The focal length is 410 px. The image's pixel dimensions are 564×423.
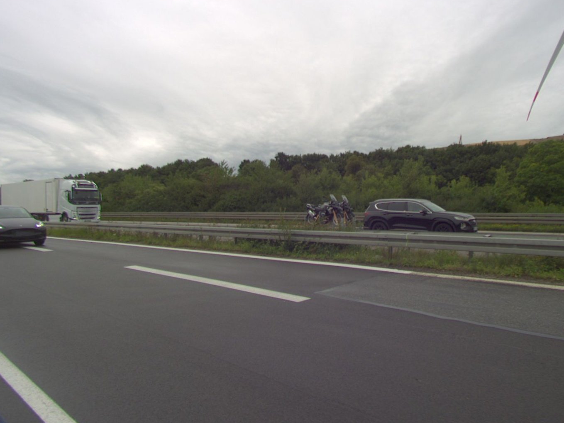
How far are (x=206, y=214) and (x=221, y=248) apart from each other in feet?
96.1

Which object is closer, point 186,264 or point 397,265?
point 397,265

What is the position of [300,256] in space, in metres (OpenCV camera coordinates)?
(0.51, 1.20, 11.34)

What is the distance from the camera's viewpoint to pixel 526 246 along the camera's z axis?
780 centimetres

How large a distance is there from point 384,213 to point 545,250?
9862 mm

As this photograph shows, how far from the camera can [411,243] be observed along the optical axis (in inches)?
371

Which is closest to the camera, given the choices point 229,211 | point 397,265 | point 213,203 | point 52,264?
point 397,265

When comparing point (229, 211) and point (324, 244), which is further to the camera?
point (229, 211)

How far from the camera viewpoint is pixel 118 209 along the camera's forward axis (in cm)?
5393

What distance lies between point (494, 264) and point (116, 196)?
189 feet

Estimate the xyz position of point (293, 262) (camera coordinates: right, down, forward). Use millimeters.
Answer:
(309, 1277, 10773)

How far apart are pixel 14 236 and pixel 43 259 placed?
7.14 m

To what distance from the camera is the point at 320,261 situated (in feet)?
35.3

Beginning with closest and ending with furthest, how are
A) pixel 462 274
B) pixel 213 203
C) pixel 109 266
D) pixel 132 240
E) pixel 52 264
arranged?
pixel 462 274, pixel 109 266, pixel 52 264, pixel 132 240, pixel 213 203

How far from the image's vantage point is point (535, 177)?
177ft

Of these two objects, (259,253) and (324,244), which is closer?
(324,244)

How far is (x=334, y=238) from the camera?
435 inches

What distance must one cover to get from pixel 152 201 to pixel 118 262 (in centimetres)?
3813

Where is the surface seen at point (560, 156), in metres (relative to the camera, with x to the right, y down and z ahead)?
(37.98, -7.23, 54.01)

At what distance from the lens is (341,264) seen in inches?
397

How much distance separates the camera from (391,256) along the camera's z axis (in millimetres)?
9933

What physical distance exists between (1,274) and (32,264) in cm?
160

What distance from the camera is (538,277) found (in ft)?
24.2
